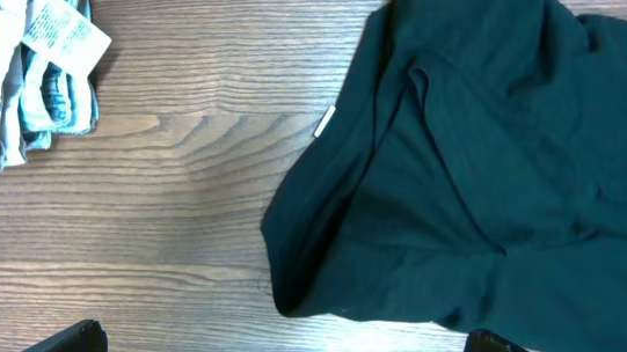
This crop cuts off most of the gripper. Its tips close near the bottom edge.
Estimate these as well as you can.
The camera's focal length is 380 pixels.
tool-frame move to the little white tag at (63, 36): Left 14.5 cm, up 6.7 cm, forward 19.6 cm.
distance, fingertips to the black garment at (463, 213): 22.7 cm.
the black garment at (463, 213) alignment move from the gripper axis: Right 13.0 cm, down 5.3 cm.
